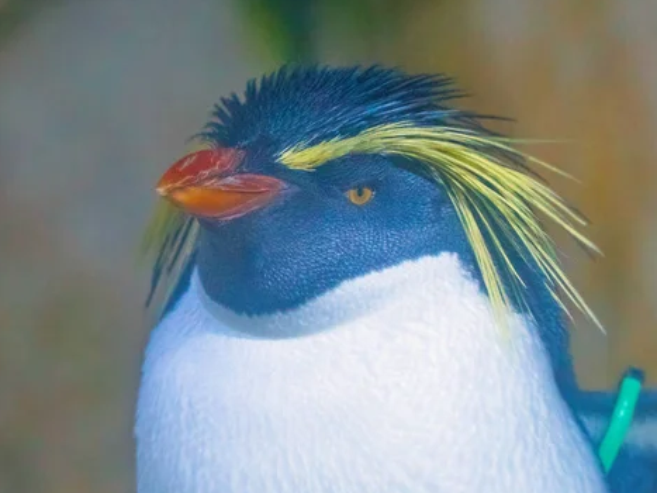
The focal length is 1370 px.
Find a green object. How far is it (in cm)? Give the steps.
Location: (621, 419)
Edge pixels: (604, 471), (636, 372)
Size in pixels = sqrt((636 - 604)**2 + (471 - 372)**2) = 104 px
Physical size ~ 3.8 cm
Depth = focal length * physical size / size in pixels = 1370 * 3.8 / 104 = 50.1 cm
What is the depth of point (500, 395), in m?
0.46
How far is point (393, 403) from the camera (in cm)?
45.4
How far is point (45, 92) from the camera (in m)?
0.61
